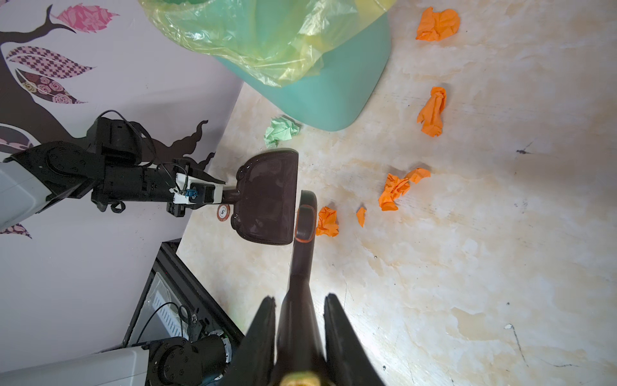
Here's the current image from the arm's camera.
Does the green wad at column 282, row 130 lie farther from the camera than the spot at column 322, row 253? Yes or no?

Yes

